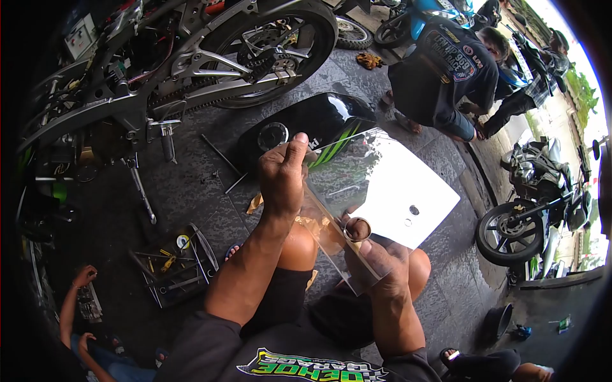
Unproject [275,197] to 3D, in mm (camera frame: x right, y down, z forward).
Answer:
(-51, 10, 247)

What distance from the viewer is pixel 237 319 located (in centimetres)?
25.8

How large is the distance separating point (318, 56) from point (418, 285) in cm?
85.3

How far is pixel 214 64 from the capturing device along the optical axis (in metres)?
0.443

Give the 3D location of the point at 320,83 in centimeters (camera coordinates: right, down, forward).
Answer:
(3.0, -58.1, 96.0)

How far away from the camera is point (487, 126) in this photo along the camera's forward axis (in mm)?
1284

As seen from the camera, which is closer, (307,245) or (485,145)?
(307,245)

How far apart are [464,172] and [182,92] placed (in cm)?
154.6

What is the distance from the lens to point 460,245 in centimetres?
87.9

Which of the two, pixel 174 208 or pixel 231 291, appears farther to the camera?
pixel 174 208

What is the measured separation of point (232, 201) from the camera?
0.708 meters

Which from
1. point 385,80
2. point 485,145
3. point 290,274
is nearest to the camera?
point 290,274

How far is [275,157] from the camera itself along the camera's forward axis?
260 mm

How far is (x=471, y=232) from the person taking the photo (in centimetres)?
91.6

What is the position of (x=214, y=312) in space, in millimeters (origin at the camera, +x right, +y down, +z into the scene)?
(-165, 201, 245)

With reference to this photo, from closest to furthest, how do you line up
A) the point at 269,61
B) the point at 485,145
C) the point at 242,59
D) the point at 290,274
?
the point at 290,274 → the point at 269,61 → the point at 242,59 → the point at 485,145

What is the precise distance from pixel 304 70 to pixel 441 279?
4.046 ft

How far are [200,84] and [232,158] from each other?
0.367m

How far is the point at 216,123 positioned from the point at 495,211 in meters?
1.763

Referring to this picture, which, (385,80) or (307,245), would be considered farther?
(385,80)

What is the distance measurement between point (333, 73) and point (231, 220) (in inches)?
37.40

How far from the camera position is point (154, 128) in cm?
39.4

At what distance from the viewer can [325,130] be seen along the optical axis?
0.682 meters
